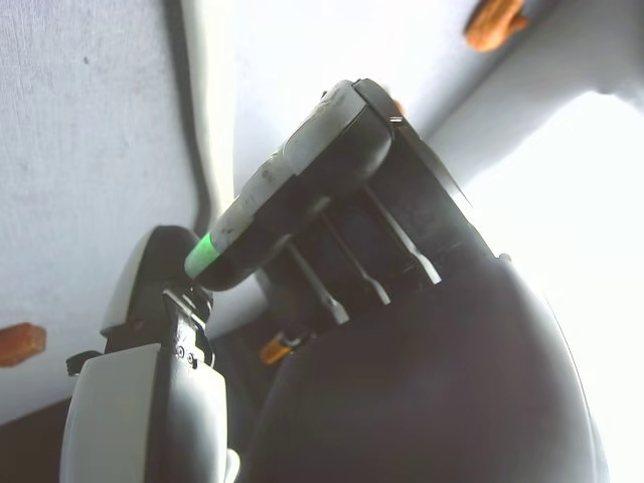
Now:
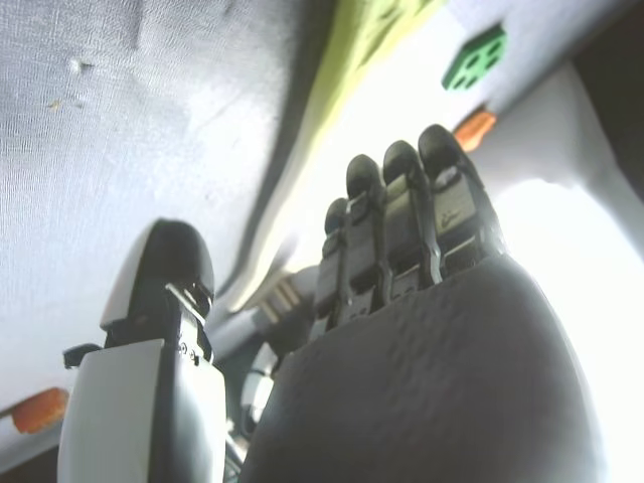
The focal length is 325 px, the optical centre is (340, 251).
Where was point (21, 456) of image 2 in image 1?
[40, 397]
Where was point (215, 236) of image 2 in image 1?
[140, 139]
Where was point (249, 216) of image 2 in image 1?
[177, 113]
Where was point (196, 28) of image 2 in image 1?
out of view
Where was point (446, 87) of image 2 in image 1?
out of view
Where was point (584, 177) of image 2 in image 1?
out of view
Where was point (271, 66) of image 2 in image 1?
out of view
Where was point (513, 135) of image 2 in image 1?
[558, 39]
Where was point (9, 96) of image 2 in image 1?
out of view
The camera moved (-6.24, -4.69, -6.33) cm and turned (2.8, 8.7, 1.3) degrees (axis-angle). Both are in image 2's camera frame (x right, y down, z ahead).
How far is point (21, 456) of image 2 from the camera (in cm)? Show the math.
Match in image 1: (40, 397)
Lens distortion: too large to triangulate
Depth by eye ≈ 50.9 cm
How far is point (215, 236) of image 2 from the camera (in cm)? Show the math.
Match in image 1: (140, 139)
Lens distortion: small
Corrected for the turn = (140, 139) rotated by (-2.8, -8.7, -1.3) degrees = (66, 150)
Disparity in x = 66 - 215 = -149 px
Pixels from centre = 66 - 340 = -274 px
Depth = (focal length * move right - pixels from centre * move ahead) / disparity = (325 * (-6.24) - (-274) * (-6.33)) / (-149) = (-2028 - 1734.42) / (-149) = -3762.42 / (-149) = 25.3 cm
